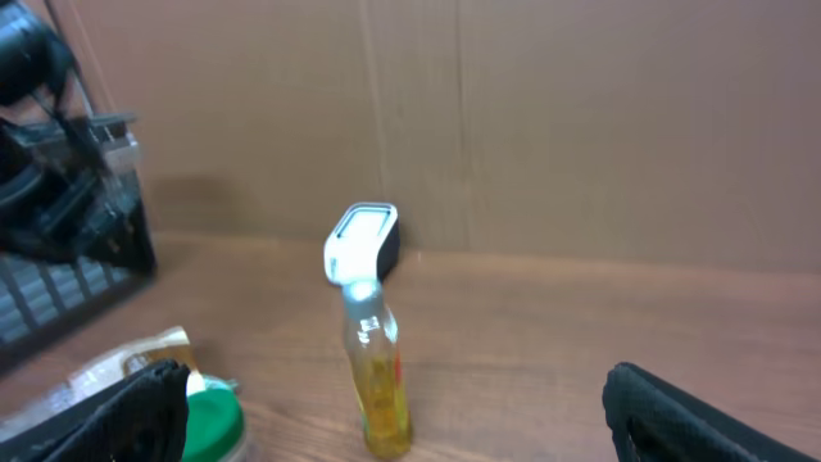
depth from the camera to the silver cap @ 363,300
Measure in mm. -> 316 mm
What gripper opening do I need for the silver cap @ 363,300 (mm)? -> 28 mm
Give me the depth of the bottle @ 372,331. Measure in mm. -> 323 mm
